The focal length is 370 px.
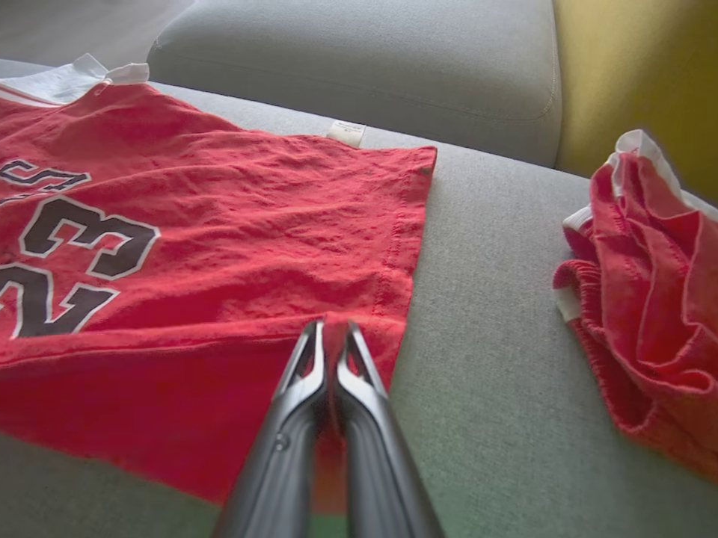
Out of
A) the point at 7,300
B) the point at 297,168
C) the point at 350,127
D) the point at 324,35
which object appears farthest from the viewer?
the point at 324,35

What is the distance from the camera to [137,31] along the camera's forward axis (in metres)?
1.522

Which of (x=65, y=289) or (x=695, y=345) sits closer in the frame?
(x=695, y=345)

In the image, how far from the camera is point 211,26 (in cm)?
51.0

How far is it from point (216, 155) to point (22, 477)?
203mm

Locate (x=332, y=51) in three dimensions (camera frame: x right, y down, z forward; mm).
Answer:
(-34, -272, 481)

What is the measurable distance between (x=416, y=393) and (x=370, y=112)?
392 millimetres

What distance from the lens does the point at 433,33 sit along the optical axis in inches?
20.41

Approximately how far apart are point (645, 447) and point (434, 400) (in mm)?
87

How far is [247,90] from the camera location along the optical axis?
48.8 centimetres

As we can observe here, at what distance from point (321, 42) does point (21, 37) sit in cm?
184.2

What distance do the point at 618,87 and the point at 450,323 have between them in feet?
1.151

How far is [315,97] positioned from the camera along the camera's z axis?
0.474m

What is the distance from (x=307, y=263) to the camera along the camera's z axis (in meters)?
0.186

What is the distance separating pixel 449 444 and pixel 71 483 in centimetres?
15.1

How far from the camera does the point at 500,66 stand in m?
0.478

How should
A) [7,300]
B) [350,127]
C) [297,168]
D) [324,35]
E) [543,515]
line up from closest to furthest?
[543,515]
[7,300]
[297,168]
[350,127]
[324,35]

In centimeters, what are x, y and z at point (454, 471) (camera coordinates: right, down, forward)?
(3.7, 7.9, 14.1)

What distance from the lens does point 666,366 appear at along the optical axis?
0.452 feet

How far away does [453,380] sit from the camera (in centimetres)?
16.6

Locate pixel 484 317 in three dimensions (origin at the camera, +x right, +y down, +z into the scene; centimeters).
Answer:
(6.3, 2.5, 19.1)

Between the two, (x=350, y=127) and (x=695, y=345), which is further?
(x=350, y=127)
